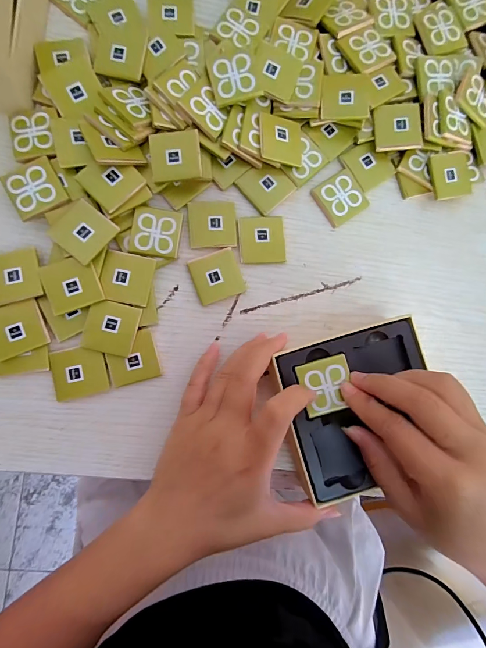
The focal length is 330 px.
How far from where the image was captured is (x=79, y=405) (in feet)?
0.78

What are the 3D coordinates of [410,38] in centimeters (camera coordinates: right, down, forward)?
(13.8, -23.6, 27.1)

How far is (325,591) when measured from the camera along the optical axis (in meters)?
0.34

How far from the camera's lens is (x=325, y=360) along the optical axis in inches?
8.88

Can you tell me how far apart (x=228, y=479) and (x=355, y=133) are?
27.7 centimetres

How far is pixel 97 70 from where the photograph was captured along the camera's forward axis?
0.797 ft

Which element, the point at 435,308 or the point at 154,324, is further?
the point at 435,308

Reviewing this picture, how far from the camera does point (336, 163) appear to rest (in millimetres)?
270

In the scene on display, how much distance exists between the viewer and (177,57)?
24.8 cm

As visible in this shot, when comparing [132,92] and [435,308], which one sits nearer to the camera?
[132,92]

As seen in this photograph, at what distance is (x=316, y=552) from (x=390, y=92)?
44.5 centimetres

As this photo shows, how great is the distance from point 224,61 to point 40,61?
134 millimetres

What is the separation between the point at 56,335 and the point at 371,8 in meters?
0.36

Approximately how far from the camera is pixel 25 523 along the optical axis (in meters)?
0.87

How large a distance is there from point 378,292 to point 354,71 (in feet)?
0.58

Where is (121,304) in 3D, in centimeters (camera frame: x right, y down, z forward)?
(-8.8, -1.4, 23.7)

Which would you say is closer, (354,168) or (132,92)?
(132,92)

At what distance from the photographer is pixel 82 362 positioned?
0.24m

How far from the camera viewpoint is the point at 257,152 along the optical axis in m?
0.25

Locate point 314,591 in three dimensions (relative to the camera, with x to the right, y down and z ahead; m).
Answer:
(0.072, 0.270, 0.331)

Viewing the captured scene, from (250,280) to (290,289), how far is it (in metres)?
0.03
